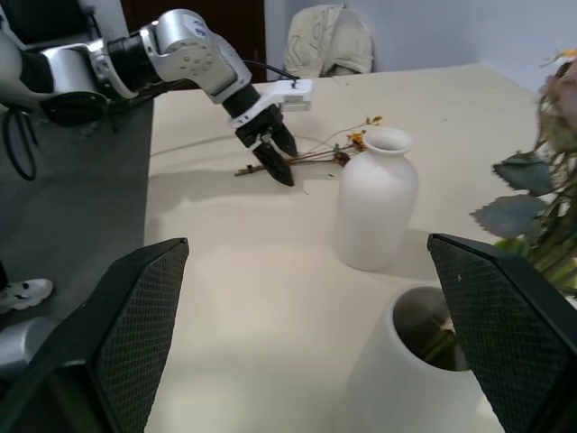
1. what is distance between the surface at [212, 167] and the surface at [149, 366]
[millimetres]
about 460 millimetres
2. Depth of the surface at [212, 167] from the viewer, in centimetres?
about 51.4 centimetres
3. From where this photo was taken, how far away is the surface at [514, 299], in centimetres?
about 6.6 centimetres
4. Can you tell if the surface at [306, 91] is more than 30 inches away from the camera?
no
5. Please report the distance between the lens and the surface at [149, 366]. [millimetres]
about 71 millimetres
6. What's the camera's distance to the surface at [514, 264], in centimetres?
about 7.2 centimetres
